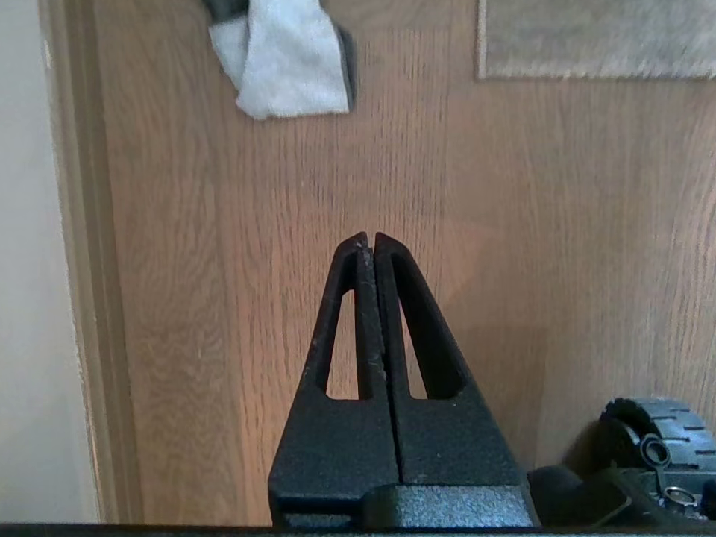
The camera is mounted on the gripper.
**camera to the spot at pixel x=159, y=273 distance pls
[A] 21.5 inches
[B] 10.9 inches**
[A]

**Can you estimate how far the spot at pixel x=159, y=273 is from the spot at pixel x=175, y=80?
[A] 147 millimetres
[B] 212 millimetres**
[B]

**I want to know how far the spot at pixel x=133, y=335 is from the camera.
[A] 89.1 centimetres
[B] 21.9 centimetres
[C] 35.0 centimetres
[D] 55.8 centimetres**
[D]

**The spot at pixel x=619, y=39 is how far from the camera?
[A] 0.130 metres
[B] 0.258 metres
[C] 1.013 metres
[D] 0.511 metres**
[D]

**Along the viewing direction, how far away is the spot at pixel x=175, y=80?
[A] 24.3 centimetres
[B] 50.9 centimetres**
[B]

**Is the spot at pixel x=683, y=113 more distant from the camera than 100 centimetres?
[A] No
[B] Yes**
[A]

